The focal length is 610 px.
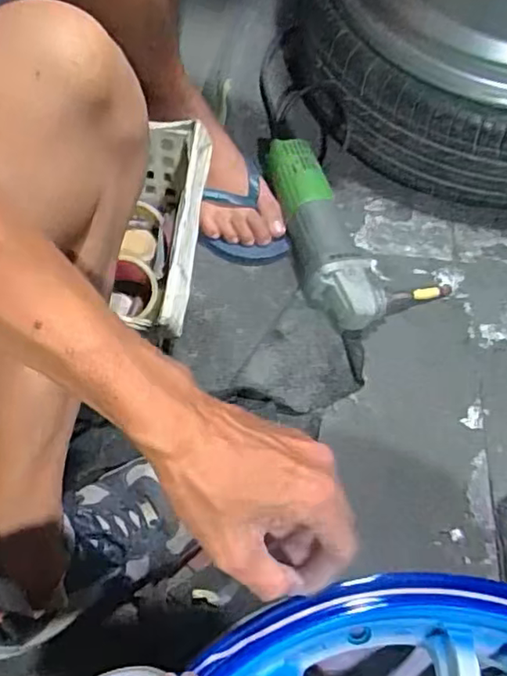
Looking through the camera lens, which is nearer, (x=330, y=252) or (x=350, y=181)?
(x=330, y=252)

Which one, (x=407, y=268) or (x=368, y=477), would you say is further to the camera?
(x=407, y=268)

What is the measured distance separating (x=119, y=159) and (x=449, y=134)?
1.506ft

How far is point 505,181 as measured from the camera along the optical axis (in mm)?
708

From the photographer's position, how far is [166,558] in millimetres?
534

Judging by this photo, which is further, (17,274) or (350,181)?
(350,181)

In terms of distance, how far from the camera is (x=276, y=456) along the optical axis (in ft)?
1.04

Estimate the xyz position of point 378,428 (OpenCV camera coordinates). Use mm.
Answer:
(131, 95, 652)

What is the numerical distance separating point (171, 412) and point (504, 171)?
21.94 inches

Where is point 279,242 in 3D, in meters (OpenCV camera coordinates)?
(0.031, -0.114, 0.719)

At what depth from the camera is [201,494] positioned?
11.89 inches

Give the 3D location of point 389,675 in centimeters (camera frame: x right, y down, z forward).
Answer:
(10.1, 25.1, 46.2)

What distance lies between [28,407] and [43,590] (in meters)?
0.16

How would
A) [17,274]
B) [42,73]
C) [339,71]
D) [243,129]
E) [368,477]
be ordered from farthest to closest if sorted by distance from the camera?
[243,129]
[339,71]
[368,477]
[42,73]
[17,274]

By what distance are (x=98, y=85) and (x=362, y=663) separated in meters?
0.44

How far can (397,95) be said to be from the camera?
26.79 inches

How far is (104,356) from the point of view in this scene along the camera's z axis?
281 mm

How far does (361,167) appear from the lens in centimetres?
79.3

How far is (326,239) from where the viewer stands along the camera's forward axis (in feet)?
2.22

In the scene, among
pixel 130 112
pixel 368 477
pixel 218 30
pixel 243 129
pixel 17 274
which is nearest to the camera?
pixel 17 274

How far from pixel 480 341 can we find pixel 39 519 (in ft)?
1.65

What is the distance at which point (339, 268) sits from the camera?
0.66m

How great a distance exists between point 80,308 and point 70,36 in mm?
141
